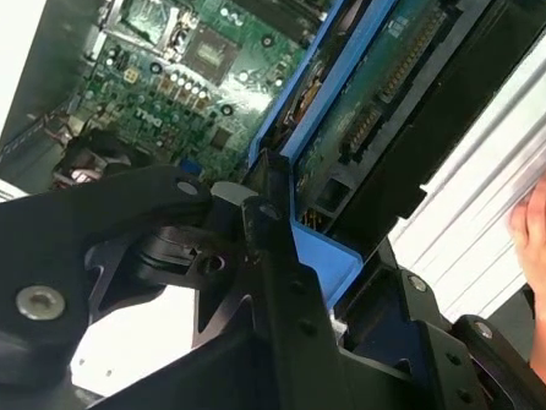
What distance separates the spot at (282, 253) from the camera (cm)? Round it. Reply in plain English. It's about 10 cm away.
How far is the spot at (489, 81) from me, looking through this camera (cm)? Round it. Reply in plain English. Close to 11 cm.
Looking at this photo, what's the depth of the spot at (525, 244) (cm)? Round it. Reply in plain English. Looks like 53 cm.
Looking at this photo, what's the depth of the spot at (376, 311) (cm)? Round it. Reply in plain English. Approximately 13 cm.
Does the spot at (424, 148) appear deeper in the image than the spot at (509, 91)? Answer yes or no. no
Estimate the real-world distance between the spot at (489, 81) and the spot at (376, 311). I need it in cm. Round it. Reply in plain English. About 6 cm apart.
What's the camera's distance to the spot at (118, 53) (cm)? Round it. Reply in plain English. The depth is 45 cm.
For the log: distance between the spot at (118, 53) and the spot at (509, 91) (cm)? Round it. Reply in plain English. About 38 cm, straight-line.
